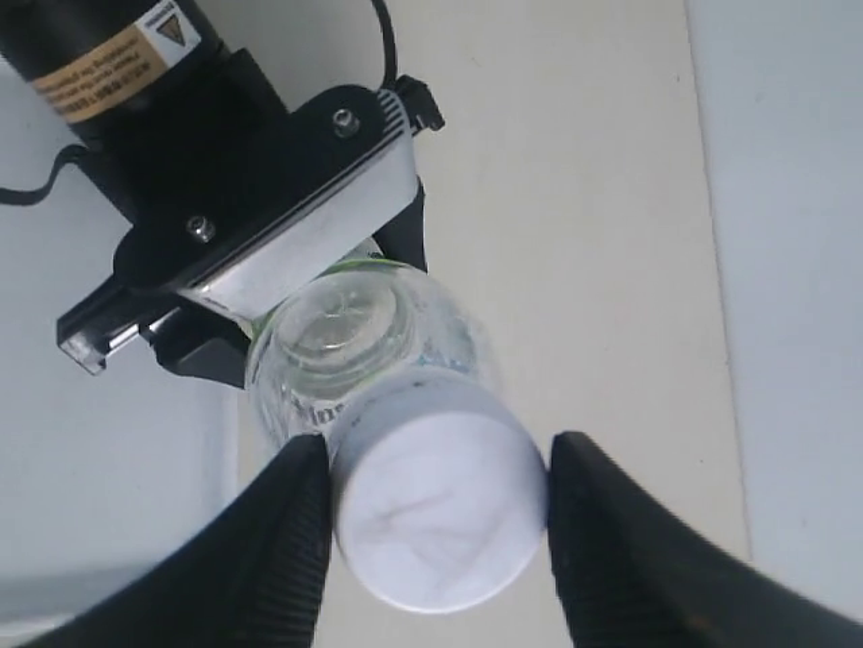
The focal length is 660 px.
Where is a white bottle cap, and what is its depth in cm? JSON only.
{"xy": [441, 479], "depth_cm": 10.2}
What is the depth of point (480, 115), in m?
0.371
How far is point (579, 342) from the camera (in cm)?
39.3
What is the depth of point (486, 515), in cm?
8.8
